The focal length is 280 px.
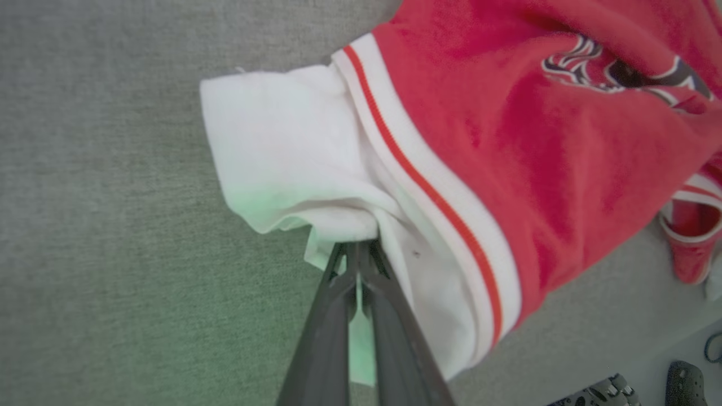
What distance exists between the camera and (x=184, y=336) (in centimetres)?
10.0

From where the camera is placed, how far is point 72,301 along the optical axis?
8.8cm

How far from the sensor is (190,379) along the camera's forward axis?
102 millimetres

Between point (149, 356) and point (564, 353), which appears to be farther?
point (564, 353)

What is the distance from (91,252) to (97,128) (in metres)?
0.042

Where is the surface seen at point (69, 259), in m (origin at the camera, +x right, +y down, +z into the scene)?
(-0.099, 0.015, 0.088)

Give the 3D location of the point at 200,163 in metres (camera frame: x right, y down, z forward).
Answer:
(-0.058, -0.018, 0.098)

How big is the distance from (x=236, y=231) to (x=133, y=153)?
0.142 feet

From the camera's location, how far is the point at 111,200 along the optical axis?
0.091 m

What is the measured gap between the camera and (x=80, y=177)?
3.47 inches

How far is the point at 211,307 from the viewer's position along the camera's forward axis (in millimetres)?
101

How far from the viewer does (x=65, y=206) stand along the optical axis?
0.087 metres

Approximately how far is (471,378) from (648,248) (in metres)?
0.152

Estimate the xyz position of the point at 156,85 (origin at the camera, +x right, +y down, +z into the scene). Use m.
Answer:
(-0.072, -0.045, 0.094)

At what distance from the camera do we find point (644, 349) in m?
0.197

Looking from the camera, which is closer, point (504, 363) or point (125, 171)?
point (125, 171)

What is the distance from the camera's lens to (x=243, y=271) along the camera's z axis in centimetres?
10.4

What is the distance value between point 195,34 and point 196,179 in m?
0.053

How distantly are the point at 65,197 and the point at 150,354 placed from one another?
0.062 m

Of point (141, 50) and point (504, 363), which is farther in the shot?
point (504, 363)

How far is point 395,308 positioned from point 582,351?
0.605ft
